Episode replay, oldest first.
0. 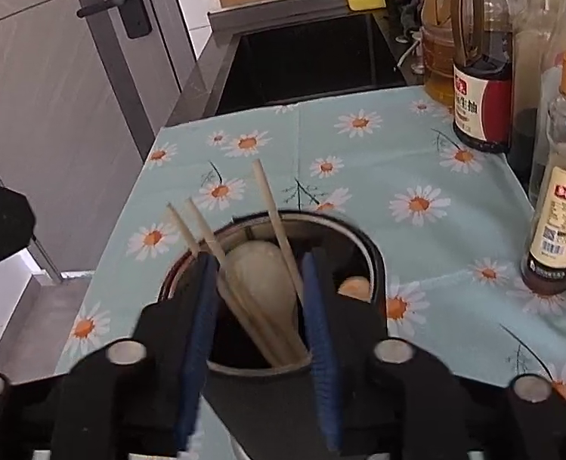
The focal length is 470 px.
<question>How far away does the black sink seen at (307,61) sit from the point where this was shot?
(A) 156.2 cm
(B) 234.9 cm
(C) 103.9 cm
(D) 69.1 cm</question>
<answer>(C) 103.9 cm</answer>
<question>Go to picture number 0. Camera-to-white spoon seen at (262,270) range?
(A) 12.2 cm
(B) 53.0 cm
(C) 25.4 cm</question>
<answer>(C) 25.4 cm</answer>
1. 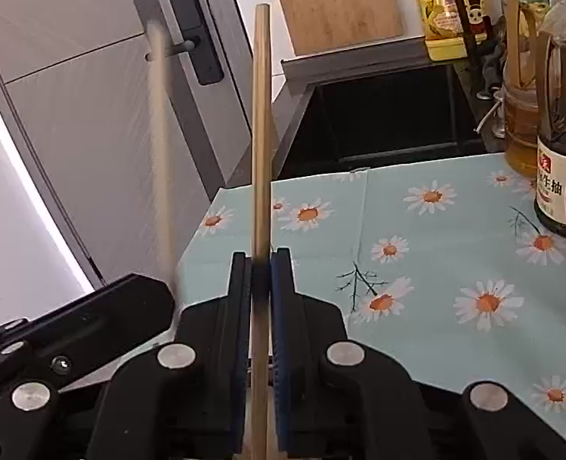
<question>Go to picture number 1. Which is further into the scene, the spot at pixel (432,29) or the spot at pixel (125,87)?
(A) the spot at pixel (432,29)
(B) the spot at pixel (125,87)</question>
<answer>(B) the spot at pixel (125,87)</answer>
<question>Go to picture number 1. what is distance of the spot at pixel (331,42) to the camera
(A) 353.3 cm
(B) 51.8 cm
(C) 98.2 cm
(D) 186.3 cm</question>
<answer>(C) 98.2 cm</answer>
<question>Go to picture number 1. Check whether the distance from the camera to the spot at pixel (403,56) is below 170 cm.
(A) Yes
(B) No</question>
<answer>(A) Yes</answer>
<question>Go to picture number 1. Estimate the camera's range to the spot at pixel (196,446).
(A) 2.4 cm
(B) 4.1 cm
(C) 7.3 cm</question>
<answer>(C) 7.3 cm</answer>
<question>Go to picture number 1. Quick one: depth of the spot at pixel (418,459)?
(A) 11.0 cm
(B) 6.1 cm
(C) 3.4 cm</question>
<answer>(B) 6.1 cm</answer>
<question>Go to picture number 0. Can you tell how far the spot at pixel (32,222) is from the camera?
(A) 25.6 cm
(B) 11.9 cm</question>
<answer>(B) 11.9 cm</answer>
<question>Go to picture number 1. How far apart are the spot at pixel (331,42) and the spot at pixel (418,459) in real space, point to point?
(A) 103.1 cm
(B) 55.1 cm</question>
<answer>(A) 103.1 cm</answer>
